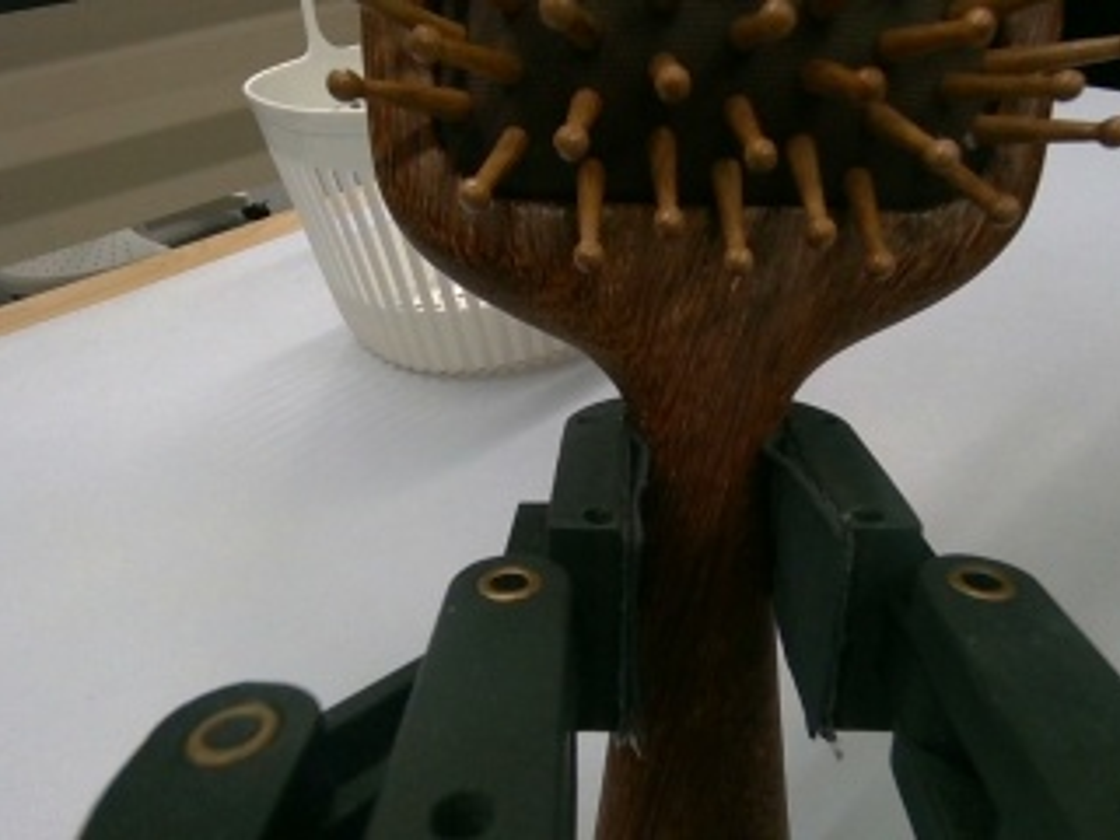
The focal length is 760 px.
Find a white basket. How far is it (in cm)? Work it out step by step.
Position in the image: (418, 323)
Edge pixels: (270, 67), (485, 373)
Size in pixels = √((485 − 270)² + (373 − 67)²) = 374 px
True size ≈ 13.3 cm
Distance = focal length × true size ÷ size in pixels = 760 × 13.3 ÷ 374 = 27.0 cm
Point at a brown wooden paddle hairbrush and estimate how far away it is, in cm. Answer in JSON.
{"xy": [712, 180], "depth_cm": 8.0}
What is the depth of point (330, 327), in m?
0.330
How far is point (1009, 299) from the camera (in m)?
0.294
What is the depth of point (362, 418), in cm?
27.4
